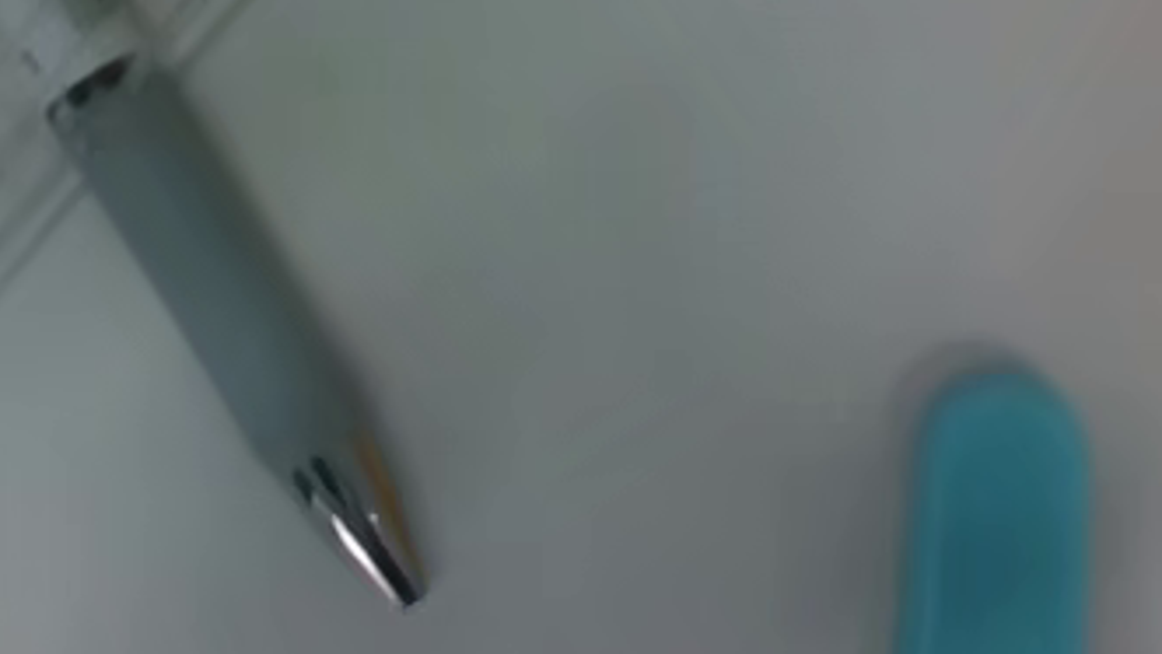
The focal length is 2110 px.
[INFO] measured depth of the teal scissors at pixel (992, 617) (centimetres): 17.6
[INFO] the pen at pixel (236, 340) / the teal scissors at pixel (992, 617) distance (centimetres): 6.8
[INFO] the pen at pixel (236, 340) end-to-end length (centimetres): 5.6
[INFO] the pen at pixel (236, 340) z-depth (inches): 7.6
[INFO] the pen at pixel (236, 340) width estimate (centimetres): 1.1
